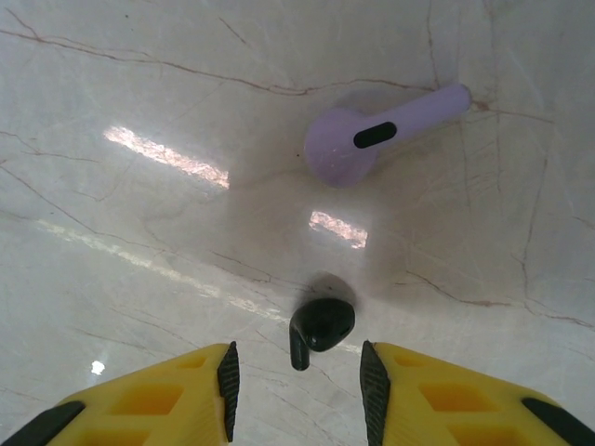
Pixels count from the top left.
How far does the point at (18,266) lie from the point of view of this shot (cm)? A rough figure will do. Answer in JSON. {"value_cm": 12}
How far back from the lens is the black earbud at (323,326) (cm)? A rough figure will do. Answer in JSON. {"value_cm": 9}
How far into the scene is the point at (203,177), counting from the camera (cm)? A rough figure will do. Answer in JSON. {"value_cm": 9}
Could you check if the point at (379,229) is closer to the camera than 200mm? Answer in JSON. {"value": true}
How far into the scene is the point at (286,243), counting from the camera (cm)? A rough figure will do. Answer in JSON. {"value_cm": 10}
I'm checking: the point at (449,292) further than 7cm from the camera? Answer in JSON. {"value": true}
